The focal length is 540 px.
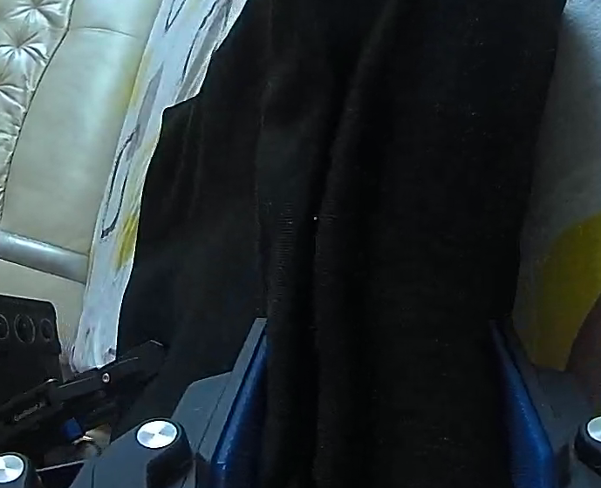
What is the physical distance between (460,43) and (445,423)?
0.077m

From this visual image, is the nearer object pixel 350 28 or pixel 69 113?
pixel 350 28

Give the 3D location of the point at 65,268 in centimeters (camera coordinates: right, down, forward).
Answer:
(-54.7, 6.5, 116.3)

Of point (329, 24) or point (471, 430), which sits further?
point (329, 24)

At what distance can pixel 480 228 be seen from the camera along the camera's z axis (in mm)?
103

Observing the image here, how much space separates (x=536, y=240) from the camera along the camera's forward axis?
119mm

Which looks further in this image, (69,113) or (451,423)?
(69,113)

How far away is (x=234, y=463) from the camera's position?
8.5 cm

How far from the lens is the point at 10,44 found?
4.129 feet

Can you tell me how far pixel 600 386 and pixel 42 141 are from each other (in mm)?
1355

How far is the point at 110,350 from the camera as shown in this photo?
78.0 centimetres

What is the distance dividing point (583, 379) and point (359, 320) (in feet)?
0.161

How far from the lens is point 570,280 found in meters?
0.108

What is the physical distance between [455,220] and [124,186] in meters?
0.978

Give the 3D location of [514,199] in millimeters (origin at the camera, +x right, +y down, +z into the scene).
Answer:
(45, -9, 106)

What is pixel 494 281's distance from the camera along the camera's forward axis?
0.342ft

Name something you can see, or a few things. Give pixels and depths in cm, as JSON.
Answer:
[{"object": "pants", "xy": [376, 135], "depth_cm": 10.7}, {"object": "cream tufted headboard", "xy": [28, 66], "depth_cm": 125.2}]

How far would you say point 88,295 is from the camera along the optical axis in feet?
3.720
